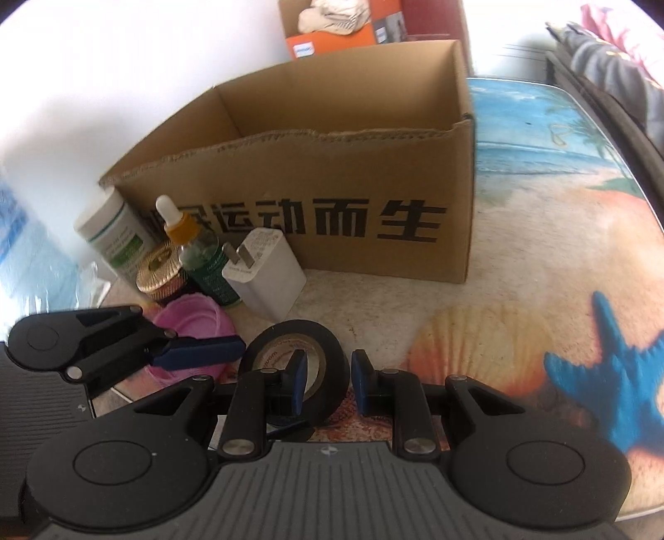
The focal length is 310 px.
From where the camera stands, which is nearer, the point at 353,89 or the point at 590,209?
the point at 590,209

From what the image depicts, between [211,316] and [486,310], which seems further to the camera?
[211,316]

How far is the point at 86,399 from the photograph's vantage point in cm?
8.9

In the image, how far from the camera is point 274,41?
3.598ft

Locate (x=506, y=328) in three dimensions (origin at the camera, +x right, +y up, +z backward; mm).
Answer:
(103, -27, -158)

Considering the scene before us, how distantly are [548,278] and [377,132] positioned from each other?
14.6 cm

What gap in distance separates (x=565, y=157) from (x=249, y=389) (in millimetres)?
343

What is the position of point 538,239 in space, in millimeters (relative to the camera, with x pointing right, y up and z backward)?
(151, 32, -187)

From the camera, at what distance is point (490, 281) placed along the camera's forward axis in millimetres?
180

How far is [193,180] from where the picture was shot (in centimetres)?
17.8

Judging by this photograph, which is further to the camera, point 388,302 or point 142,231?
point 142,231

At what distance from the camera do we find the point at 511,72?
131.7cm

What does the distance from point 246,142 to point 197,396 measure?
0.121 metres

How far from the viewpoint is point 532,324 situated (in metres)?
0.155

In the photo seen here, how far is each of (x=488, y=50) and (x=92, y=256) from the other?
7.063 ft

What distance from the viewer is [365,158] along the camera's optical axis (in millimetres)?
129

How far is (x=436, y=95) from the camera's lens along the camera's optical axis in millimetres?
263

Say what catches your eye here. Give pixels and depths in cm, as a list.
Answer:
- beach-print table [540,233]: 19.0 cm
